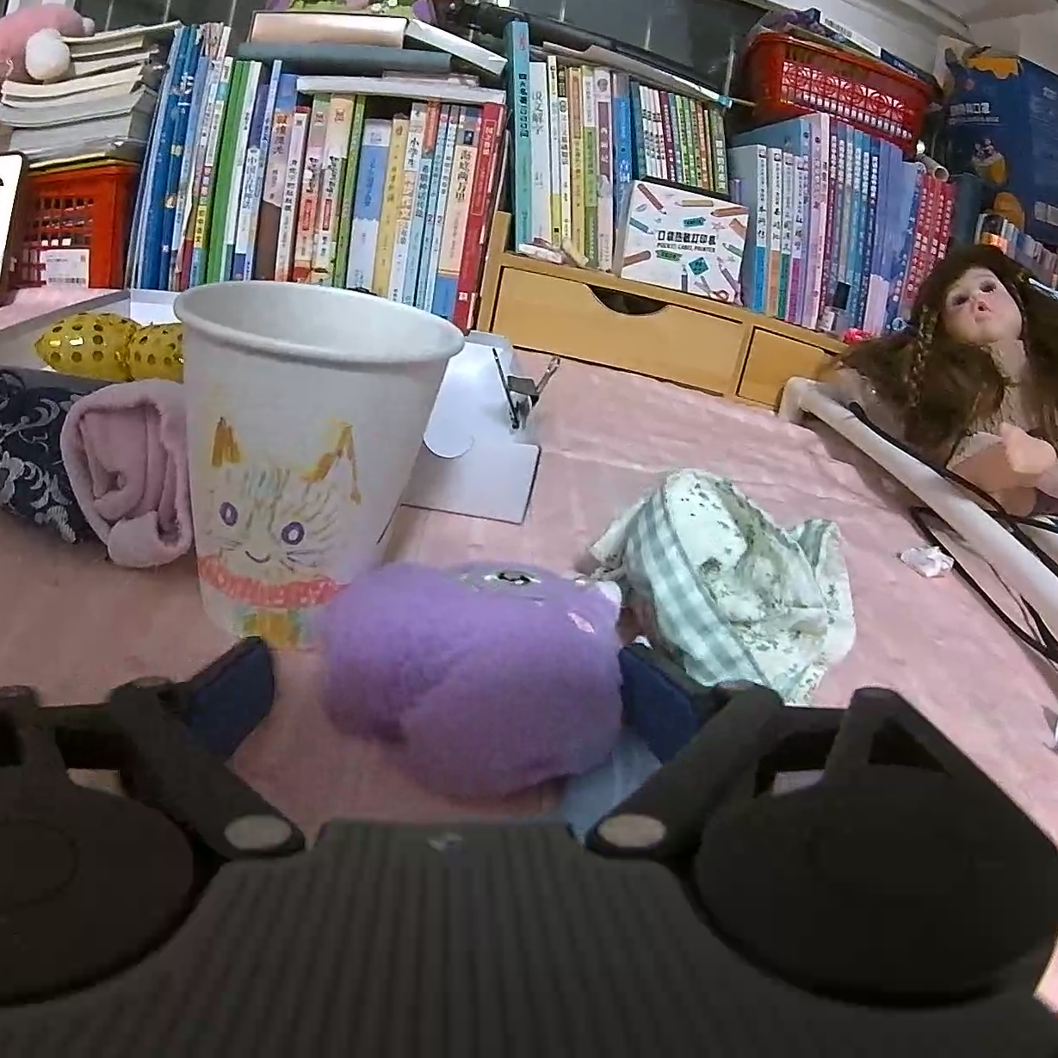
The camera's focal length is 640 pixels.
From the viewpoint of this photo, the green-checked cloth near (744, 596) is 16.1 cm away.
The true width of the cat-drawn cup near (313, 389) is 6.0 cm.
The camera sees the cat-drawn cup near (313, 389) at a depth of 13.6 cm.
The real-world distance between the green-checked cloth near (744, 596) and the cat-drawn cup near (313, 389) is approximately 12.4 cm.
